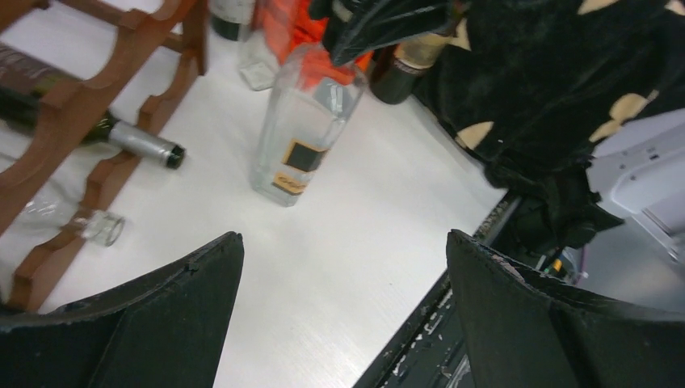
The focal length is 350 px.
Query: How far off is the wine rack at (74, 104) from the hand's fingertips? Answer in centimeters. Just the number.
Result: 23.8
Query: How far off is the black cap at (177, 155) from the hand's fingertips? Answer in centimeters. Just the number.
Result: 29.1
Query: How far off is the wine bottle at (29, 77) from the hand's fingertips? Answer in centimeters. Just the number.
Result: 35.3
